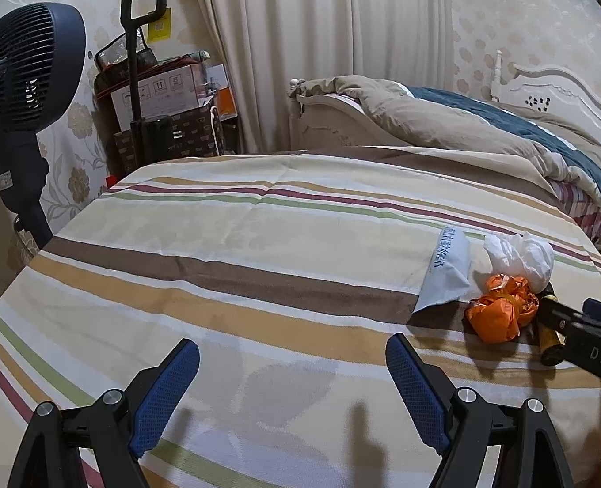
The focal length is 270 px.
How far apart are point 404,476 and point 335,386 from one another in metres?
0.064

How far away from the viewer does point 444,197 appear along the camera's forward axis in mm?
297

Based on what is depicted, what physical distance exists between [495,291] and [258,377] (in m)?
0.162

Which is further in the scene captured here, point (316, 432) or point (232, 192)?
point (232, 192)

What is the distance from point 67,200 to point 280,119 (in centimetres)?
154.8

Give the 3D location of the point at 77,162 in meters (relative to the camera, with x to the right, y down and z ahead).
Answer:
(-0.739, -0.297, 0.650)

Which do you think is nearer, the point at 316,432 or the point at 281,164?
the point at 316,432

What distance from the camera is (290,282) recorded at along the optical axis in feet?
0.637

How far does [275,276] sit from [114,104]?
1.053 m

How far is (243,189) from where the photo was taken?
1.027ft

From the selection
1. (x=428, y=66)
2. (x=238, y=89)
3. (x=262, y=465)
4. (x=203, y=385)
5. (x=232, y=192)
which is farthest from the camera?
(x=428, y=66)

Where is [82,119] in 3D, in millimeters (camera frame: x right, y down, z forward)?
(-779, -482, 670)

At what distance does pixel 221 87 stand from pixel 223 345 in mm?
1674

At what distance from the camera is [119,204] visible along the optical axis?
0.309m

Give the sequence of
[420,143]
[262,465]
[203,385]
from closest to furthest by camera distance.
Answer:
[262,465] → [203,385] → [420,143]

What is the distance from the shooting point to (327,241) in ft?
0.755

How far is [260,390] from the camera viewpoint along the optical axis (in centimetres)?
13.0

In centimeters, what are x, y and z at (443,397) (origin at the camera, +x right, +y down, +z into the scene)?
(4.6, 4.7, 6.7)

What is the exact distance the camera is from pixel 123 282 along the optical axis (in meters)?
0.195

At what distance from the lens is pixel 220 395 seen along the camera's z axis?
12.7 cm

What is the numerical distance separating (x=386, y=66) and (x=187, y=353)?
2356 mm

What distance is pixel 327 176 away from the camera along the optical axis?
333 mm

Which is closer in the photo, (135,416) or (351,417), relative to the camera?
(135,416)
